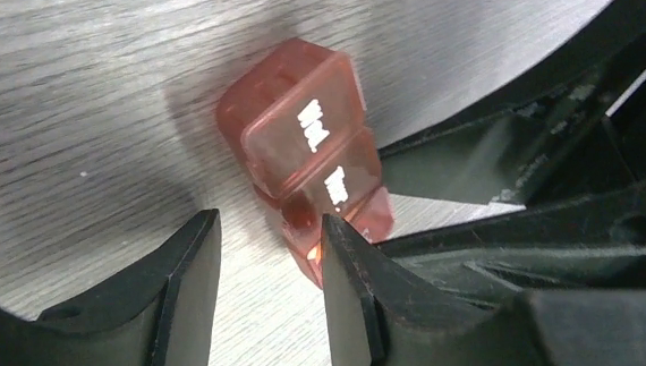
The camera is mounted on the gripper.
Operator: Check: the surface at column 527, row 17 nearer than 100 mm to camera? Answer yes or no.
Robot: No
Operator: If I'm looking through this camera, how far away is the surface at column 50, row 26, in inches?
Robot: 4
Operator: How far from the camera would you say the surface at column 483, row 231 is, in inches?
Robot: 6
